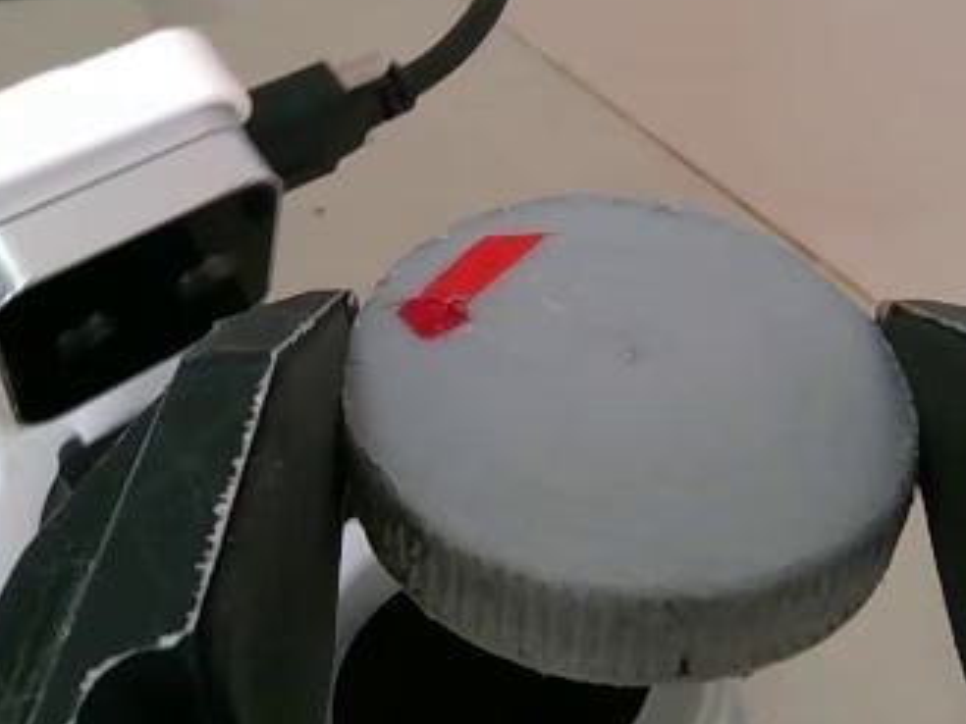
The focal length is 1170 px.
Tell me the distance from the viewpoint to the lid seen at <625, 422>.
Its depth is about 9.3 centimetres.

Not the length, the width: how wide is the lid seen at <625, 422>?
That'd be about 4.4 centimetres.

